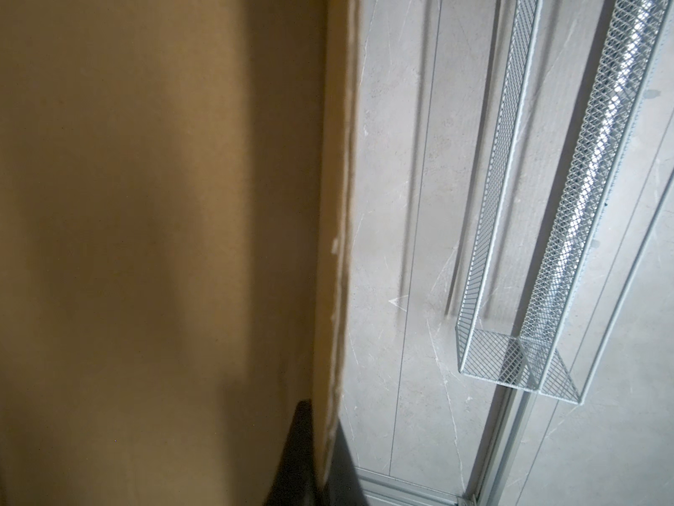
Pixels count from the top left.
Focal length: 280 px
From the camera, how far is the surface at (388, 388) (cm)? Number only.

56.4

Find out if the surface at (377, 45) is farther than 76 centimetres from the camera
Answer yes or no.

no

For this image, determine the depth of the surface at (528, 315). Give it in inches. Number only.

17.2

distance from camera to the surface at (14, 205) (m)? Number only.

0.086

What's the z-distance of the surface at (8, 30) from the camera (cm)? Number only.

7.7

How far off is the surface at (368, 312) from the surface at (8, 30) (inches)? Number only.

19.1

